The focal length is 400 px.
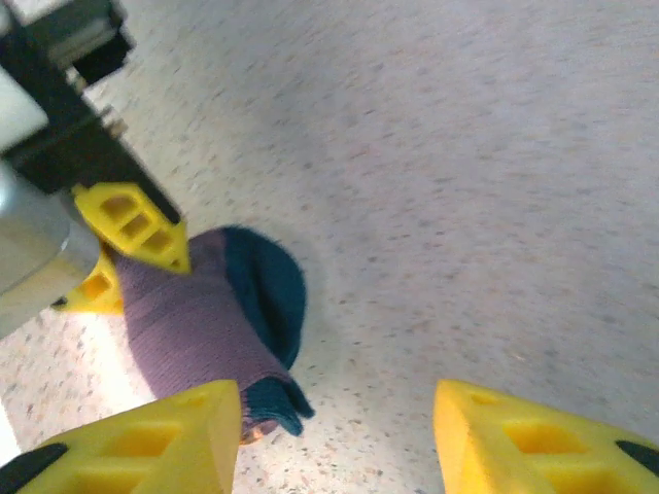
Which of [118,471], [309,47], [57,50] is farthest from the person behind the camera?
[309,47]

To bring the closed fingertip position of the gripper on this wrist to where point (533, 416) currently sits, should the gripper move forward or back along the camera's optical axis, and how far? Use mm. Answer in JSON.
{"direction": "back", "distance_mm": 22}

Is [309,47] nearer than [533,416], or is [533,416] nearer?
[533,416]

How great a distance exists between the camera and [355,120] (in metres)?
0.23

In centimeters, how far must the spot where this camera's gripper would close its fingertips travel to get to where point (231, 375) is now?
6.1

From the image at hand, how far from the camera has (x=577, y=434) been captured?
0.07 m

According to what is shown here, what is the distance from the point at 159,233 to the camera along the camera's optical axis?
157 millimetres

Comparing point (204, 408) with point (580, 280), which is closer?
point (204, 408)

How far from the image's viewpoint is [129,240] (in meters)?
0.15

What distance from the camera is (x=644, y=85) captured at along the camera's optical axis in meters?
0.24

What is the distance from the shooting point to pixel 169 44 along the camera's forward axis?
234 millimetres

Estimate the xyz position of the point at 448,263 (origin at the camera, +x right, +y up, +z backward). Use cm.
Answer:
(6.3, -0.7, -21.6)

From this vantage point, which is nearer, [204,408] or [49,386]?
[204,408]

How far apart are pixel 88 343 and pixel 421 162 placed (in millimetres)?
199

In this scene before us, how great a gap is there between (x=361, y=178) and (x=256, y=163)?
5.8cm

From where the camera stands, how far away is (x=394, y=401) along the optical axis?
201mm

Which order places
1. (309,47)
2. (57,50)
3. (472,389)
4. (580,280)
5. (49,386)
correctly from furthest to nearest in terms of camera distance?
(309,47), (580,280), (49,386), (57,50), (472,389)

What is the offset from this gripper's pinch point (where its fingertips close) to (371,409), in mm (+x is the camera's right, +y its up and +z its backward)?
(19, -44, -107)

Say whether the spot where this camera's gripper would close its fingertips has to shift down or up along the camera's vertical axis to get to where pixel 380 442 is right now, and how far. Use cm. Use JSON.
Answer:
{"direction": "down", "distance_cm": 5.9}

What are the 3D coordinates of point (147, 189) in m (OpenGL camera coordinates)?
(-0.064, 0.021, -0.140)

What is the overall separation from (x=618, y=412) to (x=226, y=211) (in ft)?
0.75

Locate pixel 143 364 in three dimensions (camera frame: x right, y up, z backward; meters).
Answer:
(-0.071, -0.043, -0.151)

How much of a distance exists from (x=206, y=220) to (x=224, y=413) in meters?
0.15

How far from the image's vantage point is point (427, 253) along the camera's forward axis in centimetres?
21.6

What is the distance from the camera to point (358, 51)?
0.24 meters

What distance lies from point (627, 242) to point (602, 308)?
0.04 m

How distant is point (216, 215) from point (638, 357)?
235 mm
